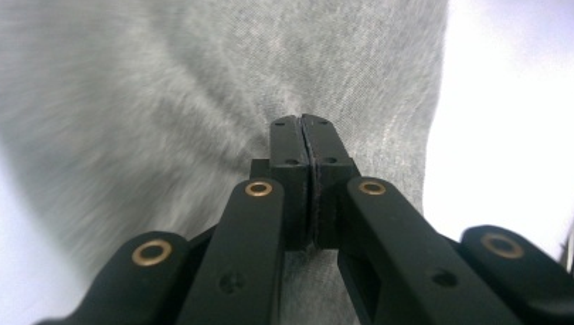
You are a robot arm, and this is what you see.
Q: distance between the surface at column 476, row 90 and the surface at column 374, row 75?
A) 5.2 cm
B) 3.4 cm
A
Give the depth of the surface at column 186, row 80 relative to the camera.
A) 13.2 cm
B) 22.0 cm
A
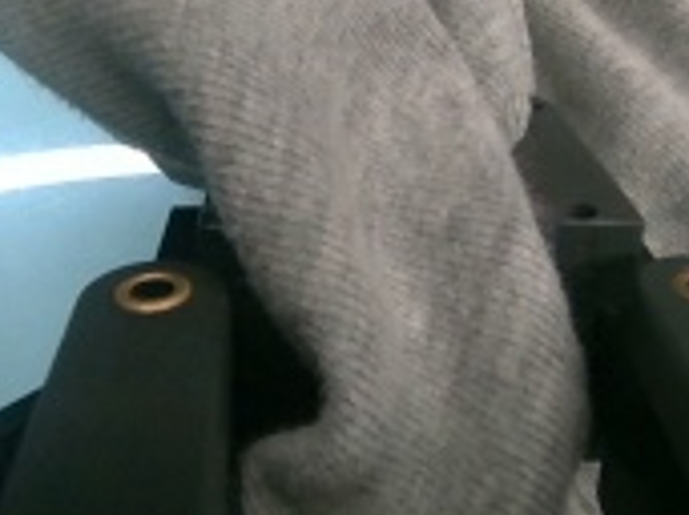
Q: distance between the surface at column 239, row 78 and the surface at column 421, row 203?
2.2 cm
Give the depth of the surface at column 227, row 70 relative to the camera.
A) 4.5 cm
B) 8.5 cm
B
